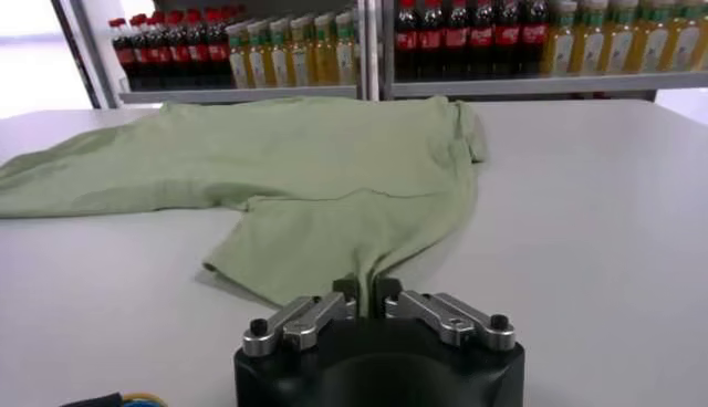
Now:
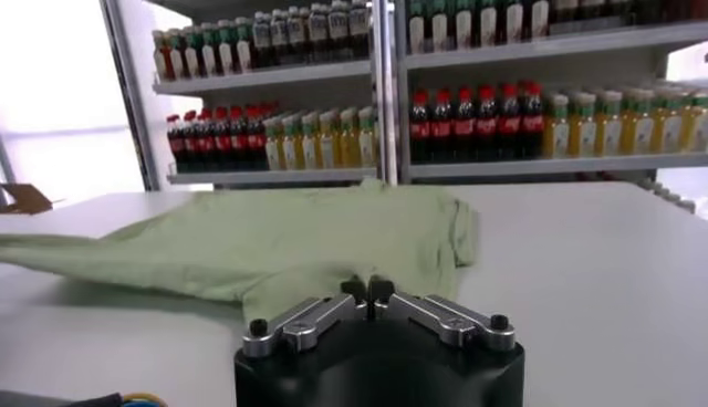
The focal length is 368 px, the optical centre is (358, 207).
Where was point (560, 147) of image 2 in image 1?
[560, 63]
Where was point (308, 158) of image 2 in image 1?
[279, 74]
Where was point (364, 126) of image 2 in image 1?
[342, 35]
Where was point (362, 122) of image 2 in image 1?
[340, 30]
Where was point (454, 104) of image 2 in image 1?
[446, 9]
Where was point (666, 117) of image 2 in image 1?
[682, 29]
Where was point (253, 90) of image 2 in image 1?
out of view
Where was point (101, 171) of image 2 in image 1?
[47, 89]
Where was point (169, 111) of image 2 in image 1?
[116, 15]
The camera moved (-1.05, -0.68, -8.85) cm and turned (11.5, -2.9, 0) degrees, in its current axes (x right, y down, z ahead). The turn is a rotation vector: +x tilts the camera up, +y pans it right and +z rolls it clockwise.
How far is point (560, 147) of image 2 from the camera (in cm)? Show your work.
Match in image 1: (560, 63)
Lens distortion: small
With the camera's turn undone = (560, 63) rotated by (-11.5, 2.9, 0) degrees = (573, 140)
Parallax in x = 573 − 560 = 13 px
Pixels from centre = 573 − 358 = 215 px
Depth = (focal length × move right − pixels from centre × move ahead) / parallax = (368 × (-1.05) − 215 × (-8.85)) / 13 = (-386.4 − (-1902.75)) / 13 = 1516.35 / 13 = 116.6 cm
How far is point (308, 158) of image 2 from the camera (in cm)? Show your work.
Match in image 1: (279, 74)
Lens distortion: small
With the camera's turn undone = (279, 74) rotated by (-11.5, 2.9, 0) degrees = (302, 154)
Parallax in x = 302 − 308 = -6 px, too small to triangulate
Depth ≈ 135.7 cm
